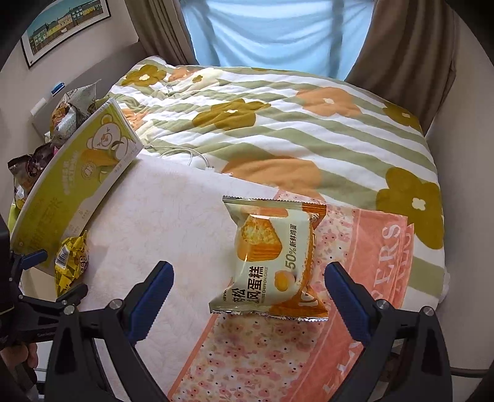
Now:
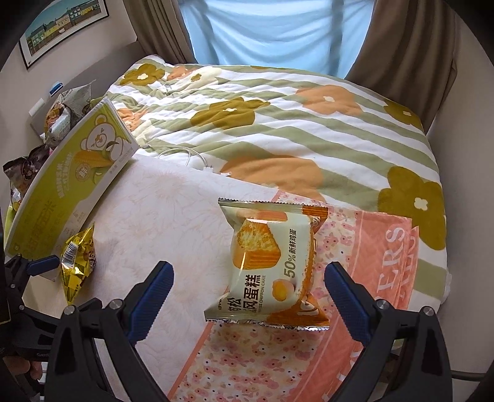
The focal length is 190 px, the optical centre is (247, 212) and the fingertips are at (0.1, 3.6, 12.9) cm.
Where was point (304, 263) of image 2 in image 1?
[304, 255]
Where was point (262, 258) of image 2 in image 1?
[264, 251]
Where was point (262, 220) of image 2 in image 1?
[264, 216]
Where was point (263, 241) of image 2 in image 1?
[265, 235]
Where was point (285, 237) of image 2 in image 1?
[286, 232]
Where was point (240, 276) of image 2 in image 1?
[244, 268]
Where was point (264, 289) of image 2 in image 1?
[267, 280]
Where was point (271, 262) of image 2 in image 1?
[273, 255]
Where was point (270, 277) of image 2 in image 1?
[272, 269]
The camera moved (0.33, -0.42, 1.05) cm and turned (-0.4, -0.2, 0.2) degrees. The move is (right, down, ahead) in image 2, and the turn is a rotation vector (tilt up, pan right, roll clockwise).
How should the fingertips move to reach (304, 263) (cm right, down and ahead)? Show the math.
Same point in image 1: (304, 255)
Lens distortion: too large to triangulate
Depth by eye ≈ 13.5 cm
Right of the camera ≈ 4.4 cm
Down from the camera ≈ 3.8 cm
Offset = (right, down, depth) - fingertips = (4.4, 3.8, 13.5) - (0.1, 3.6, 12.9) = (4.3, 0.2, 0.6) cm
Is that point where the fingertips would close? maybe
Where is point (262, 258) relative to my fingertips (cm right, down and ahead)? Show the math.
Same point in image 1: (264, 251)
Lens distortion: small
Without the rotation = (264, 251) rotated by (0.4, 0.2, -0.2) degrees = (265, 250)
Shift in y = 250 - 258 = -8 px, too small to triangulate
Depth by eye ≈ 13.7 cm
Right of the camera ≈ 1.1 cm
Down from the camera ≈ 3.5 cm
Offset = (right, down, depth) - fingertips = (1.1, 3.5, 13.7) - (0.1, 3.6, 12.9) = (1.0, -0.1, 0.8) cm
Is that point where the fingertips would close? maybe
